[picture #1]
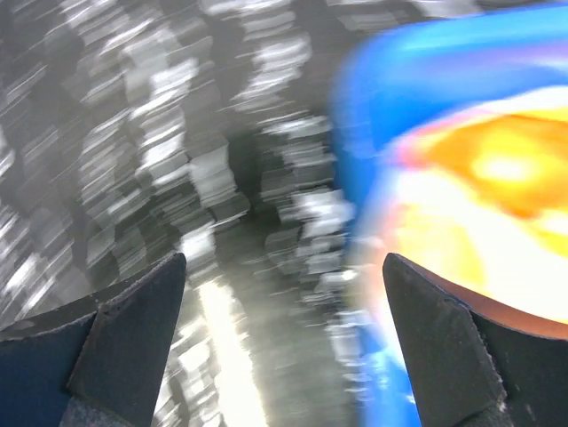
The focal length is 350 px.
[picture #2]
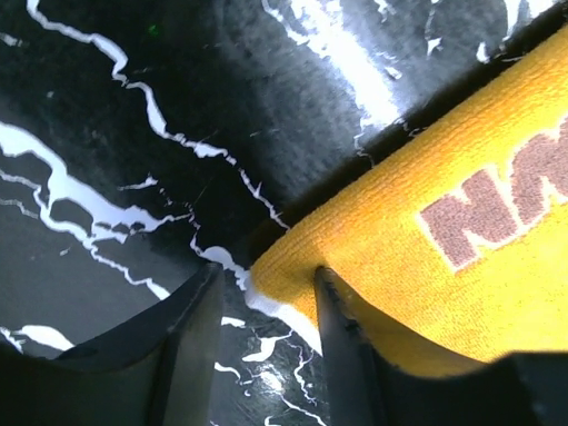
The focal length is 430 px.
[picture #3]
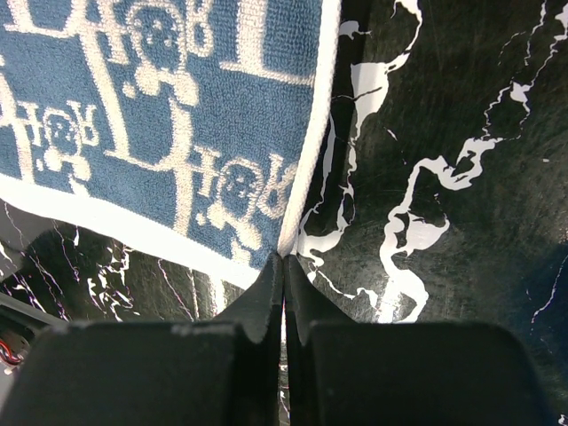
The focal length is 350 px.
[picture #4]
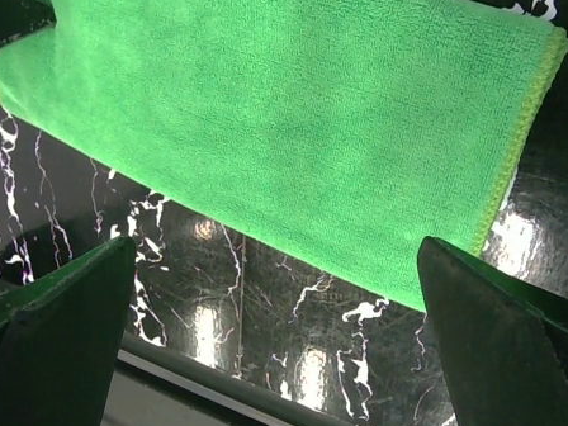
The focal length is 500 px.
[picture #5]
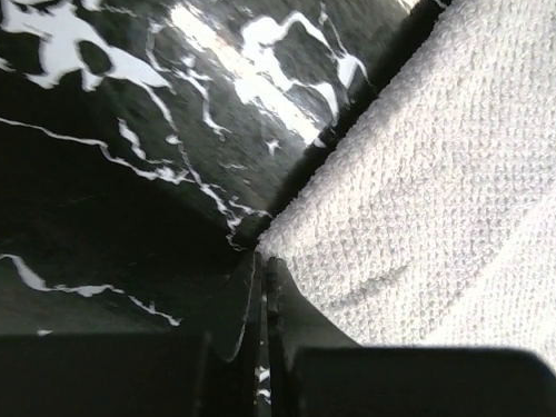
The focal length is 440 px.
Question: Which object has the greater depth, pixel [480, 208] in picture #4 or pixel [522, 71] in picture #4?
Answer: pixel [480, 208] in picture #4

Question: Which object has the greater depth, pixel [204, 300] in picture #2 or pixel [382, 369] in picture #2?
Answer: pixel [204, 300] in picture #2

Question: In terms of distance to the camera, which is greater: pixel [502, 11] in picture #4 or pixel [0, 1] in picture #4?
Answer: pixel [0, 1] in picture #4

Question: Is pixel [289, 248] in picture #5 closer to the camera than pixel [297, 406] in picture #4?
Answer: yes

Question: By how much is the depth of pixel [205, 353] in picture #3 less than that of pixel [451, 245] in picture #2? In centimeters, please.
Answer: 11.7 centimetres

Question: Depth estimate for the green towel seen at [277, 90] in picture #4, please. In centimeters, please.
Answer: 22.9 centimetres

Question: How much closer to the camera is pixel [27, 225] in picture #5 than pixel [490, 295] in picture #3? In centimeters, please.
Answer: 2.5 centimetres

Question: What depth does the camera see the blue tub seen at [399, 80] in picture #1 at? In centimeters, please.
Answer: 21.0 centimetres

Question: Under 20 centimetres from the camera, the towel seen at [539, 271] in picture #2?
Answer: yes

